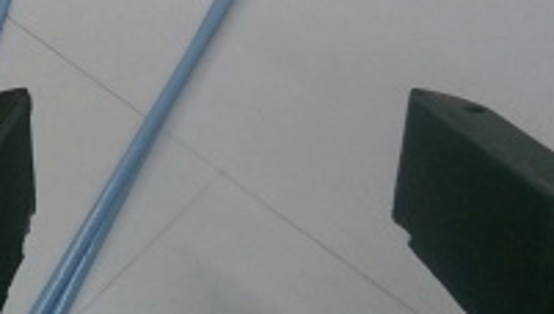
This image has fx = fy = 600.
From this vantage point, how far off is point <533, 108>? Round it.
I'd estimate 8 in.

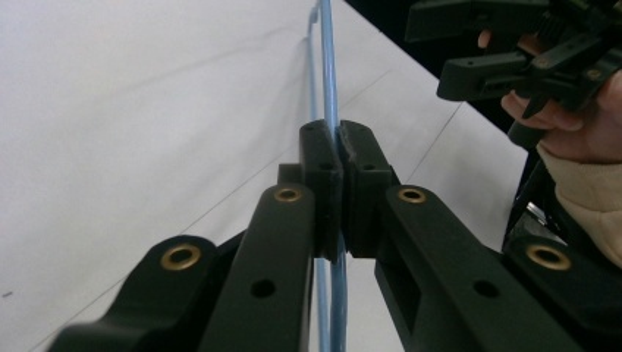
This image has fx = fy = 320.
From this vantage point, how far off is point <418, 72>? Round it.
I'd estimate 16 in.

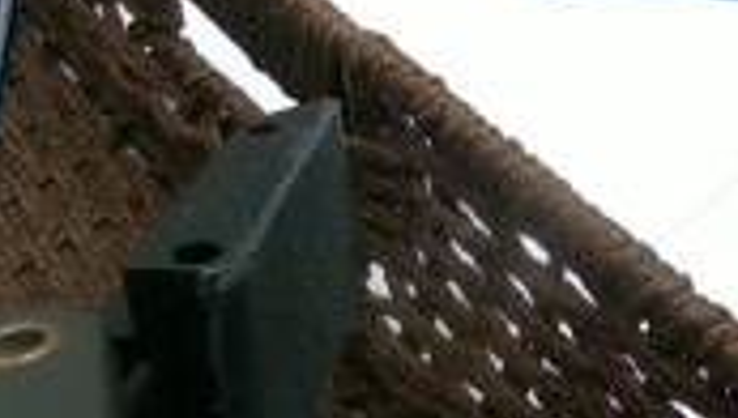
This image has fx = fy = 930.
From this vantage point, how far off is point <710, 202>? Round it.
I'd estimate 12 in.

